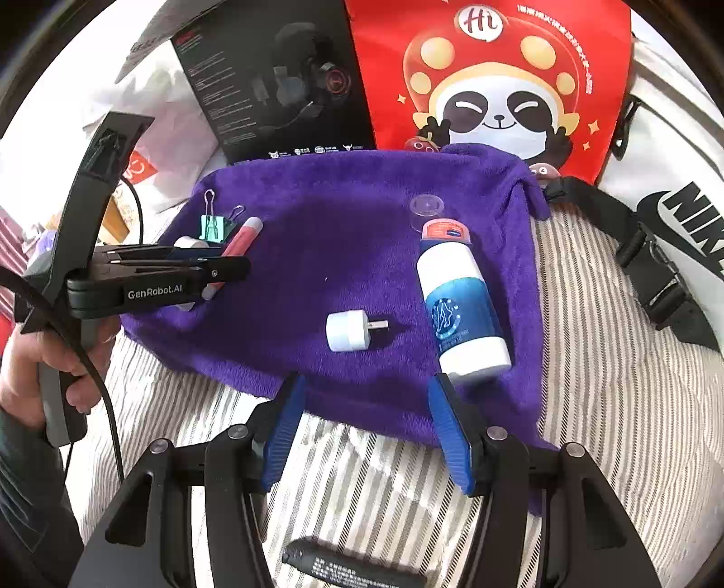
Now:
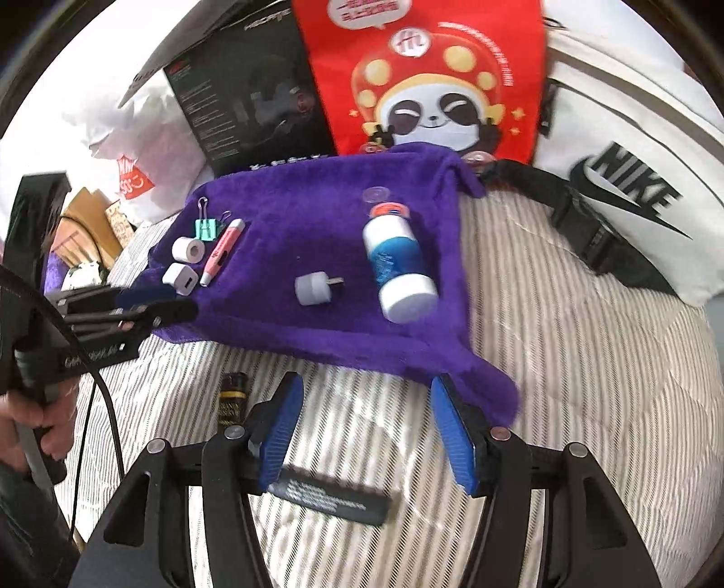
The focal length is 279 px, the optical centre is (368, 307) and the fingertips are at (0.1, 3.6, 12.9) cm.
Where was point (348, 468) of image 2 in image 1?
[382, 547]
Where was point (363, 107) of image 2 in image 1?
[415, 93]
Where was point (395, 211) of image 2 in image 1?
[454, 232]
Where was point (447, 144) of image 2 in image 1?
[512, 150]
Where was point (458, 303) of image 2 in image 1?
[532, 370]
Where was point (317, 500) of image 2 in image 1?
[346, 580]
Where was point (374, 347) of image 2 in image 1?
[426, 425]
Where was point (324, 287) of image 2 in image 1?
[365, 334]
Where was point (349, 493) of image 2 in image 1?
[381, 572]
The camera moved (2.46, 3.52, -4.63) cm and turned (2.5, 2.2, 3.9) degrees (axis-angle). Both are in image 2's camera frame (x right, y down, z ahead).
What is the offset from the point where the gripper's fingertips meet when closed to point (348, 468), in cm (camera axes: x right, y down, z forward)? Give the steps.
In image 1: (382, 547)
Lens distortion: too large to triangulate
Estimated depth ≈ 15.0 cm
Right of the camera ≈ -1.2 cm
Down from the camera ≈ 9.9 cm
Offset = (right, down, depth) − fingertips = (-1.2, 9.9, 15.0) − (0.1, 3.6, 12.9) = (-1.3, 6.3, 2.1) cm
Would closing now pinch that exact spot? no
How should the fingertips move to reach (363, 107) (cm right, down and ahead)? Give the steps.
In image 1: (415, 93)
Lens distortion: too large to triangulate
Estimated depth ≈ 23.3 cm
Right of the camera ≈ -0.5 cm
Down from the camera ≈ -20.6 cm
Offset = (right, down, depth) − fingertips = (-0.5, -20.6, 23.3) − (0.1, 3.6, 12.9) = (-0.6, -24.2, 10.4) cm
Would closing now pinch that exact spot? no
